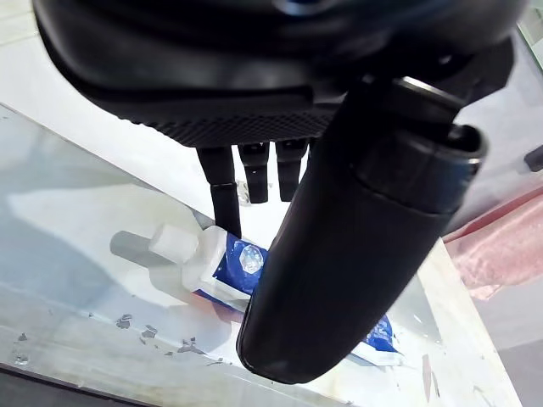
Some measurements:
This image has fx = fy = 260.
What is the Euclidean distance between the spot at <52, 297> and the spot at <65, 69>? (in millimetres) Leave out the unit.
111
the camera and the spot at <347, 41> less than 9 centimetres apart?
yes
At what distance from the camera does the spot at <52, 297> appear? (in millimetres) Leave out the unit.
117
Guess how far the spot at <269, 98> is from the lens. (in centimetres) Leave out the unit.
5.9
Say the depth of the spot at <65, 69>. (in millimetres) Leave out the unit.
53
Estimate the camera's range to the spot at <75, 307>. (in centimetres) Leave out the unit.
12.0
